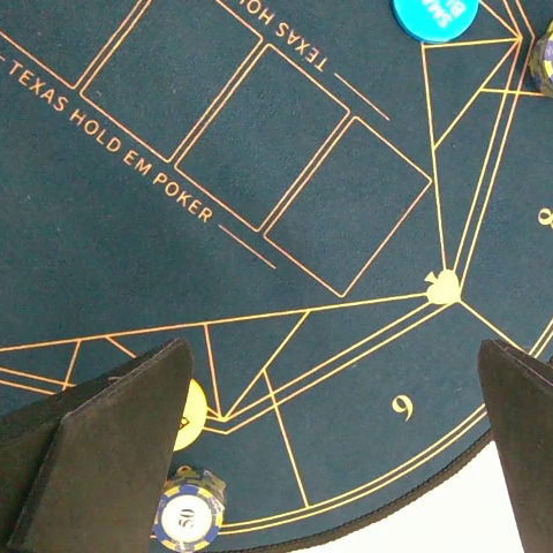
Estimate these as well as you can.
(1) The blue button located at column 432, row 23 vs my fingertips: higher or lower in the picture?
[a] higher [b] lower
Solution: a
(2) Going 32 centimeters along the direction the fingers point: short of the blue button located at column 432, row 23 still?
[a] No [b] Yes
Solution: a
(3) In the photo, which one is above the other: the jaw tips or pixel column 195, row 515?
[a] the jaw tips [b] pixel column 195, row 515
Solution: a
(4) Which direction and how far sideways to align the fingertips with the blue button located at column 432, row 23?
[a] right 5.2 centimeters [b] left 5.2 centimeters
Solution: a
